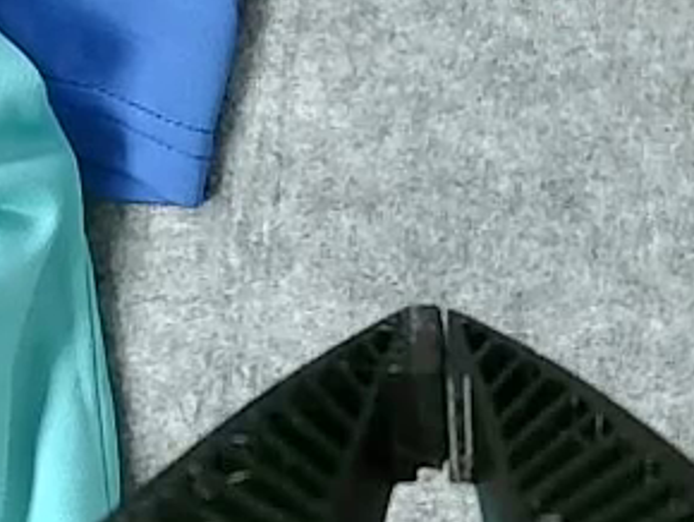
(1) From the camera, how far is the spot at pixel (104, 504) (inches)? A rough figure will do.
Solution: Around 11in.
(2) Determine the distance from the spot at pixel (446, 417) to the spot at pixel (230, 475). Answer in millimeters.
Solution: Around 31mm, point to point.
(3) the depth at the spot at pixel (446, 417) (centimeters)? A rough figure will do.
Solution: It's 13cm away.
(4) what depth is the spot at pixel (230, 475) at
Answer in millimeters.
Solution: The depth is 105mm.
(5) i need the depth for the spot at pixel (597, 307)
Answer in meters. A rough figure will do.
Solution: It's roughly 0.26m from the lens.
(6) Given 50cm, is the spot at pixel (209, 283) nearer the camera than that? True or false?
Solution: true
